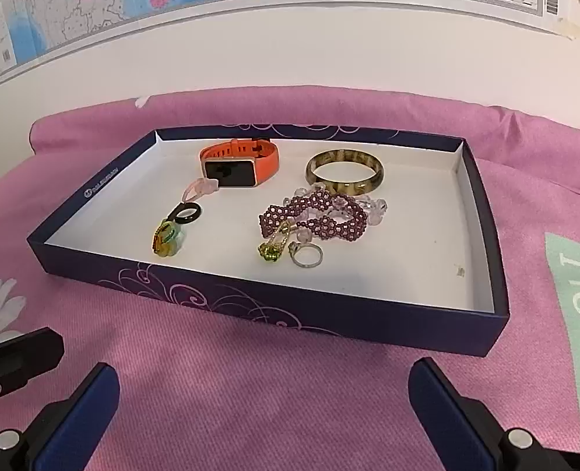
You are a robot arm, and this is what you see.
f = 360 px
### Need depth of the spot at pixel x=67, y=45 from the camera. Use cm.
41.2cm

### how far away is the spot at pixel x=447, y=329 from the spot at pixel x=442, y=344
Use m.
0.012m

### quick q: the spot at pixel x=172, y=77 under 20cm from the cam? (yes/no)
no

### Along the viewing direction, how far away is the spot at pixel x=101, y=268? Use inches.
7.6in

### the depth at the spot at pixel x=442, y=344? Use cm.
15.0cm

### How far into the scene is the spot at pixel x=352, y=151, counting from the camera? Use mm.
298mm

